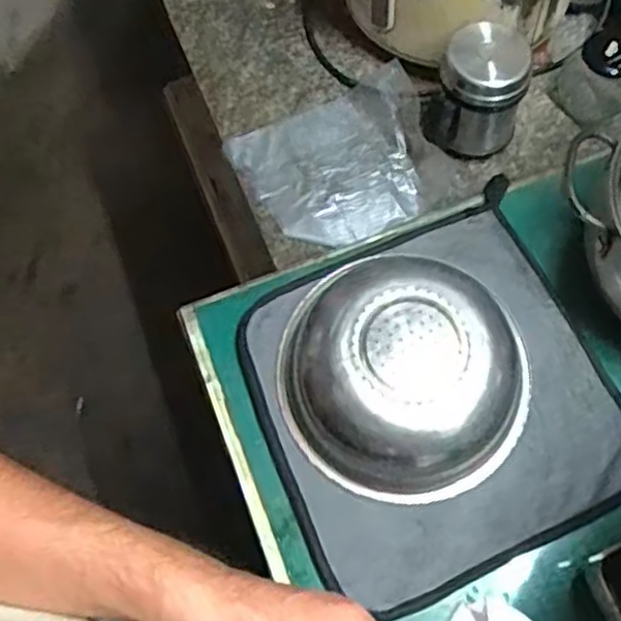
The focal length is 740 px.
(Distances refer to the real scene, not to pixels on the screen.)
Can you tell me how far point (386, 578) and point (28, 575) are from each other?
0.931 feet

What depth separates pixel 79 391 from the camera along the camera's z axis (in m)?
1.598

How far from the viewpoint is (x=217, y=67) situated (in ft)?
2.758

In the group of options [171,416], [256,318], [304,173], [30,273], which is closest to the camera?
[256,318]

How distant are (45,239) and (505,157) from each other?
4.572ft

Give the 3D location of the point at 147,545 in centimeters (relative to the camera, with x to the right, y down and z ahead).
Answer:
(-8.6, 12.3, 42.4)

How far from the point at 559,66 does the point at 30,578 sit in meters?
0.704

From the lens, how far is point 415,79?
0.788m

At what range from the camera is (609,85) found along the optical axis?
746mm

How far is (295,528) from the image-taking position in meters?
0.629

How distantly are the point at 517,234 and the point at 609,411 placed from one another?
0.201 m

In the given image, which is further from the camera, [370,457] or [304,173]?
[304,173]

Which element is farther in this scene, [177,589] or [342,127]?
[342,127]

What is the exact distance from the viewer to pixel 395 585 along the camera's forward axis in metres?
0.598

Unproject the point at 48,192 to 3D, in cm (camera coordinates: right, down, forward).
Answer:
(-64.7, -30.1, 188.7)

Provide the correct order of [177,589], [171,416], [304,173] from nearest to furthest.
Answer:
[177,589]
[304,173]
[171,416]

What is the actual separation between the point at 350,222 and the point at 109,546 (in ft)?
1.368

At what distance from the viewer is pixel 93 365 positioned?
1.635 metres

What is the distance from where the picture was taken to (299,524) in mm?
630

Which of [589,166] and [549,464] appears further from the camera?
[589,166]

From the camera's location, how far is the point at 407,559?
607 millimetres

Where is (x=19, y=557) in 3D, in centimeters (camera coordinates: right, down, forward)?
(-15.0, 12.6, 42.0)

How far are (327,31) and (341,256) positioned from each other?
31.5 centimetres
